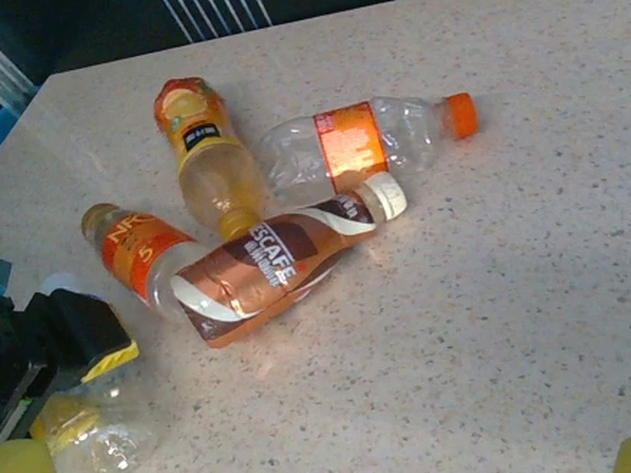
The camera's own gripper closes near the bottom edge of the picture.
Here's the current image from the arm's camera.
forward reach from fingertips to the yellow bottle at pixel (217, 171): 13.1 inches
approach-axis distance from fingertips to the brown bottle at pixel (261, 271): 9.4 inches
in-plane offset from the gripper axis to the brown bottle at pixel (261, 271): 1.6 inches to the left, then 3.5 inches down
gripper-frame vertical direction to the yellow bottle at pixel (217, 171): Down
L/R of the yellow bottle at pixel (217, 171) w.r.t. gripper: Left
